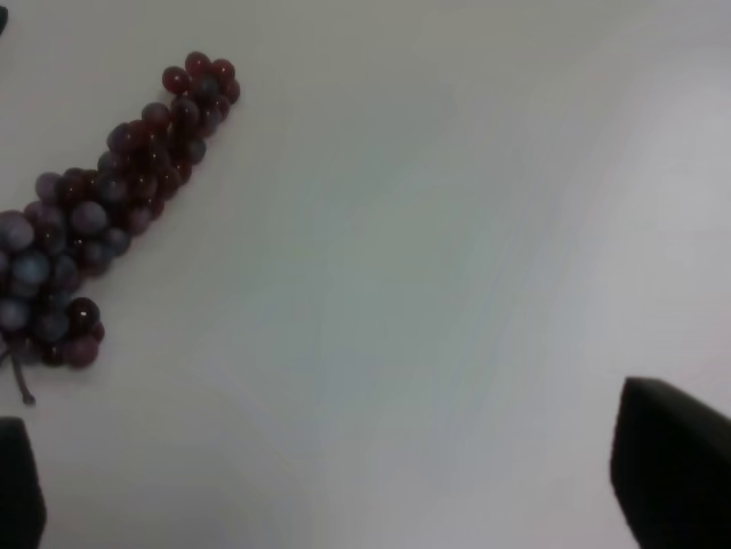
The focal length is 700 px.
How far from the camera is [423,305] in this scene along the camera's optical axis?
41.1 centimetres

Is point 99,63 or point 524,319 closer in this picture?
point 524,319

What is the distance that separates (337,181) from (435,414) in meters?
0.174

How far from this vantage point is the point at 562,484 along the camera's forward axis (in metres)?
0.355

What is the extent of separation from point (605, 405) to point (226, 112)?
31.2 cm

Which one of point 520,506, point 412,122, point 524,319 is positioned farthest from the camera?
point 412,122

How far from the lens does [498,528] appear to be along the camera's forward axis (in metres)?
0.343

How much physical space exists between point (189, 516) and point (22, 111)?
32.3 cm

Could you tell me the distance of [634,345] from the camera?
1.303 feet

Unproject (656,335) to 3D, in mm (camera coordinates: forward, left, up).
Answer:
(401, -161, -27)

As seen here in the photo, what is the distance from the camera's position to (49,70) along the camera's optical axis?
0.524 meters

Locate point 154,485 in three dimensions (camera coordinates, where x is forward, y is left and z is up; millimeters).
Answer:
(355, 109, -99)

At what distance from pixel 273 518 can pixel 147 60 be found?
359 millimetres

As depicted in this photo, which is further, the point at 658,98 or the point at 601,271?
the point at 658,98

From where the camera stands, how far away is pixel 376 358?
1.289 feet

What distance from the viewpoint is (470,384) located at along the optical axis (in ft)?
1.260

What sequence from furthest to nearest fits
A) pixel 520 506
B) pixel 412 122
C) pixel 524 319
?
1. pixel 412 122
2. pixel 524 319
3. pixel 520 506

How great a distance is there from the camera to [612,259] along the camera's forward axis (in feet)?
1.408

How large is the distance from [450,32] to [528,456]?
33.8 centimetres

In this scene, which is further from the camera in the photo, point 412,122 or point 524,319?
point 412,122

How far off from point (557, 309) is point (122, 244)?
258 mm

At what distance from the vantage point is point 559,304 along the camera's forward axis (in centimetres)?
41.2

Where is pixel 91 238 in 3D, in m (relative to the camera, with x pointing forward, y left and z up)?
(0.394, 0.156, 0.028)
